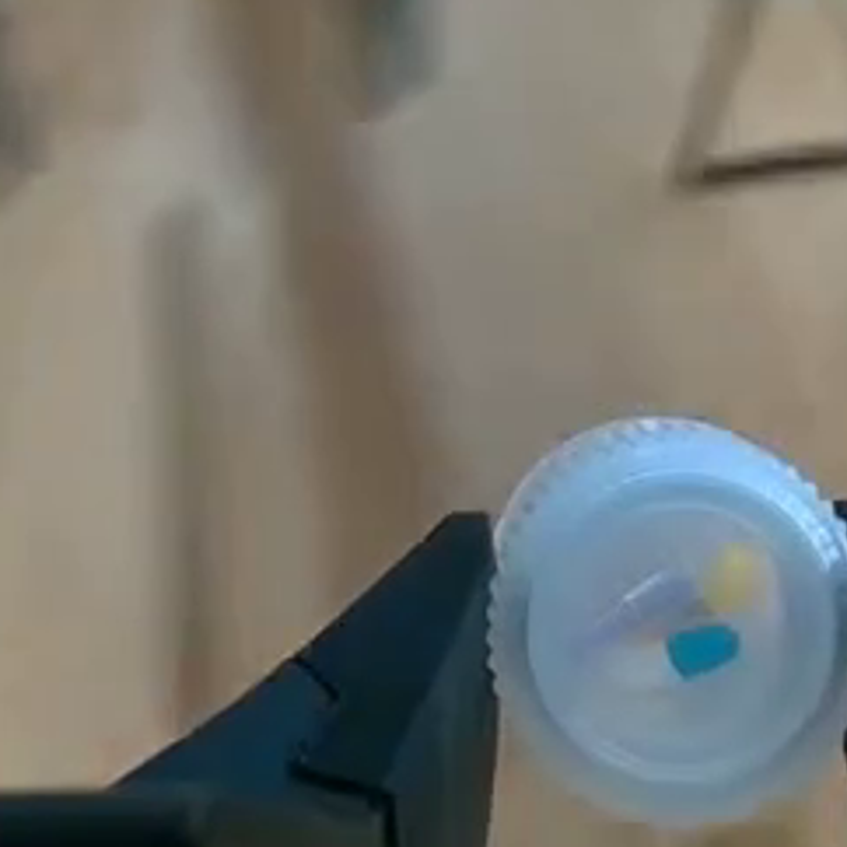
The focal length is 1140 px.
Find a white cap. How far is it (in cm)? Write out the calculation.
Position in the image: (680, 600)
Endpoints: (680, 421), (680, 824)
Size in pixels = 824 - 421 = 403 px
True size ≈ 3.1 cm
Distance from the camera = focal length × true size / size in pixels = 1140 × 3.1 / 403 = 8.8 cm
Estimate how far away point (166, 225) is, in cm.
40.8
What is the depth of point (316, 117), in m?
0.44
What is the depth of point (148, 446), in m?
0.36
